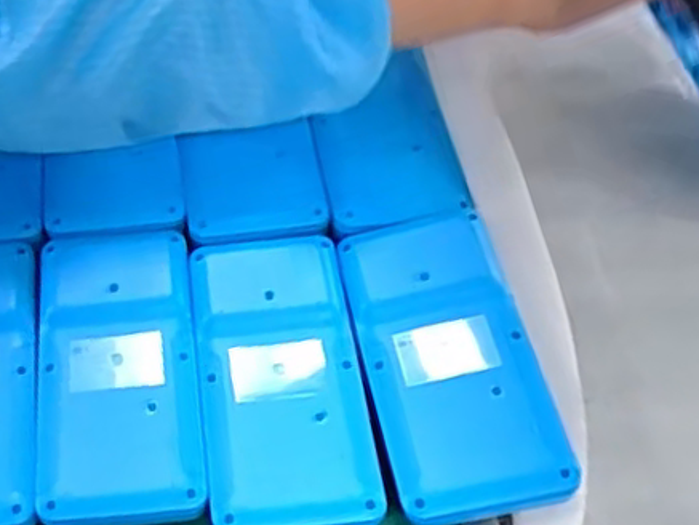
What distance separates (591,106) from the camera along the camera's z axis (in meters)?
0.554

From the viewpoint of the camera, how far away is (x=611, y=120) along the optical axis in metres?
0.549

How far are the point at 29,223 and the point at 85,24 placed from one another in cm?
10.8

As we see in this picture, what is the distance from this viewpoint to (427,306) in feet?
1.401

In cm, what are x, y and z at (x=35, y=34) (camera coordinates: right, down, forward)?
(-13.0, -9.5, 37.3)

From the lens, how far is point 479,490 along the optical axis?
0.385 m

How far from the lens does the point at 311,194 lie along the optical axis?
0.467 metres

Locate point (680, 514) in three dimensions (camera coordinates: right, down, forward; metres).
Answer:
(0.137, 0.105, 0.426)

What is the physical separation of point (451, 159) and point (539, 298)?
0.273 feet

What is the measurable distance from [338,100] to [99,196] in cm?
12.7

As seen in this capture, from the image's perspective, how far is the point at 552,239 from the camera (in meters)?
0.492

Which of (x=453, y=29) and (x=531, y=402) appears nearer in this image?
(x=531, y=402)

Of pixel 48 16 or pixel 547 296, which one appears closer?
pixel 48 16

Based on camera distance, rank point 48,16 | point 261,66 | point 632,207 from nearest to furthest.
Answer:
point 48,16, point 261,66, point 632,207

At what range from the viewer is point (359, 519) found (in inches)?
15.00

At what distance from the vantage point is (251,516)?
0.378 m

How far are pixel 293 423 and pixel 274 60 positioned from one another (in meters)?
0.158

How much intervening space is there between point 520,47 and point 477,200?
0.146m

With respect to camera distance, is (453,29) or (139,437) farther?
(453,29)

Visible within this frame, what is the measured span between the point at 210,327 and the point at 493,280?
0.420ft

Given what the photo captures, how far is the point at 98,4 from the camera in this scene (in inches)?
15.23

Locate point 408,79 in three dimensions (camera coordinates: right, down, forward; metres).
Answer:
(0.031, -0.098, 0.506)

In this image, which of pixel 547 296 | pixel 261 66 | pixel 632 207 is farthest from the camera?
pixel 632 207
